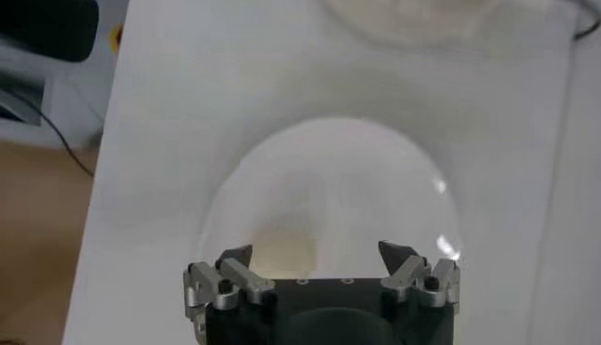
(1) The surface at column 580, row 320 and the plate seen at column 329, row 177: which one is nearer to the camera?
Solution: The plate seen at column 329, row 177 is in front.
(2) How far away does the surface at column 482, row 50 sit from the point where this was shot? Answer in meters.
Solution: I'd say 0.431 m.
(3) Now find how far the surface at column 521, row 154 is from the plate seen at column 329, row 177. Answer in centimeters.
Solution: Straight line: 29.4 cm.
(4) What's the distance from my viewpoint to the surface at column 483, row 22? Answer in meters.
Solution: Its depth is about 0.434 m.
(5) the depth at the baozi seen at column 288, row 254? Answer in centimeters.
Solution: The camera is 36.2 cm from the baozi seen at column 288, row 254.
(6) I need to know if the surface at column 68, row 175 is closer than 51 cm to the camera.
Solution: No
